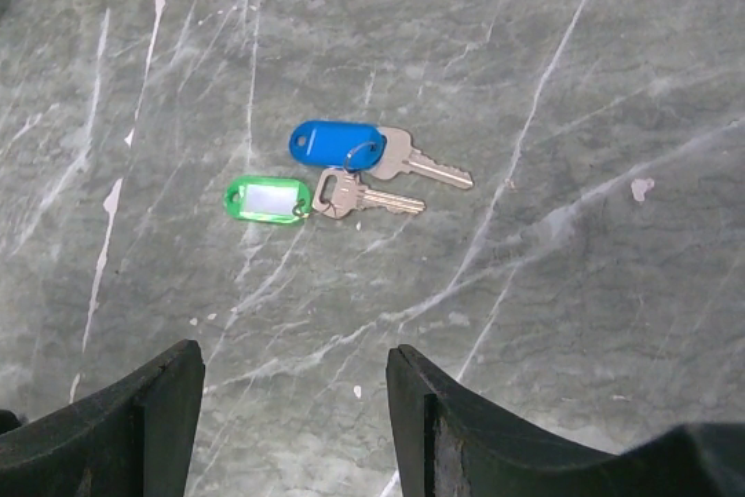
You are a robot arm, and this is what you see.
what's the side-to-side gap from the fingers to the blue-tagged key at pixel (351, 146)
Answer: Probably 0.8 inches right.
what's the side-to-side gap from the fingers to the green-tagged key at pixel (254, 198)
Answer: Probably 1.1 inches left.
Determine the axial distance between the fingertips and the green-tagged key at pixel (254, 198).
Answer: About 4.9 inches, forward only.
